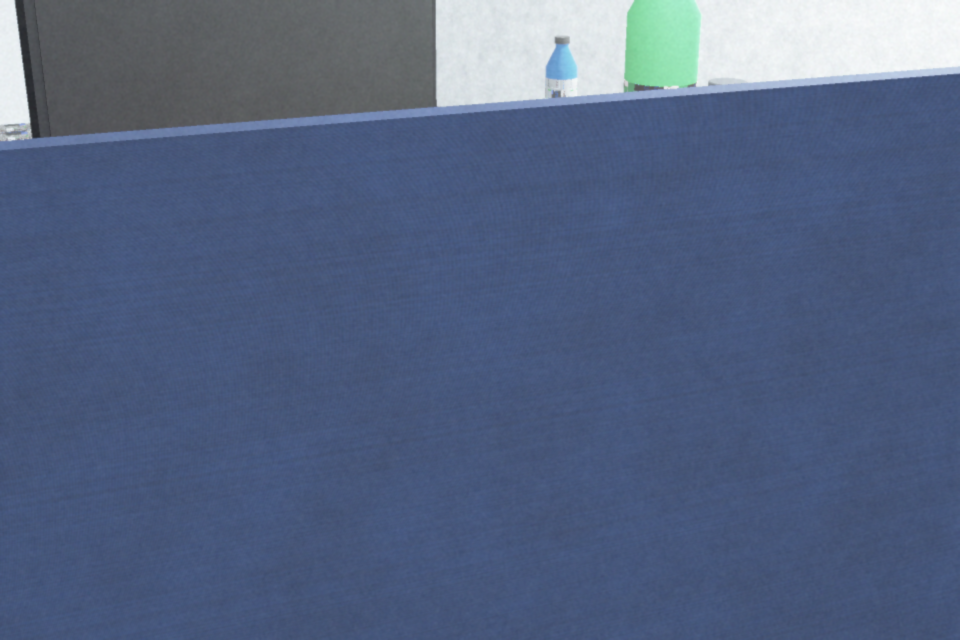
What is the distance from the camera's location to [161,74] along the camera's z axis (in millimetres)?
962

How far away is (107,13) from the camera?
90.1cm

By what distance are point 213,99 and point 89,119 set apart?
139 millimetres

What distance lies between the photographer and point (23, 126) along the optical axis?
17.631 feet

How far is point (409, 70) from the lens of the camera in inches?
50.89

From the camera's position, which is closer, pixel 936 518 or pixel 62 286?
pixel 62 286

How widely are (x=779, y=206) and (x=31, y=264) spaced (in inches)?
17.59

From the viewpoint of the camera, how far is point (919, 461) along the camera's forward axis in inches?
36.69

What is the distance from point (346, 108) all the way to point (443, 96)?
4.587 meters

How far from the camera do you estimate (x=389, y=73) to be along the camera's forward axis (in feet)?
4.129

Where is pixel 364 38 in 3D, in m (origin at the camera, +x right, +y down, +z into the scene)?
(-0.108, -0.264, 1.207)

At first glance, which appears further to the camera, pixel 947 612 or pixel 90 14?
pixel 947 612

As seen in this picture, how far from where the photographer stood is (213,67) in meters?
1.015

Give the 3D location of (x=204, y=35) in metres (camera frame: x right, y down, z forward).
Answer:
(-0.214, -0.221, 0.999)

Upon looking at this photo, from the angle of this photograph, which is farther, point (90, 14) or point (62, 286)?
point (90, 14)

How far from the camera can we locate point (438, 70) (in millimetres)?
5697

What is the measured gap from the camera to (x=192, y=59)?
3.251 feet

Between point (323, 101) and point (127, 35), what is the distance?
0.265 meters

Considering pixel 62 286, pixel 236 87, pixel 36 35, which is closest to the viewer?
pixel 62 286

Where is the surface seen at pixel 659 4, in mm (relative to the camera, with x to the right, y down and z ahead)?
(208, -365, 1489)

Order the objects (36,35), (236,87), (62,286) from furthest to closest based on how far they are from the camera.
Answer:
(236,87) > (36,35) > (62,286)

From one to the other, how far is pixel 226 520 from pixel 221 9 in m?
0.451

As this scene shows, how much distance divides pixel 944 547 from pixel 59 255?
68.0cm
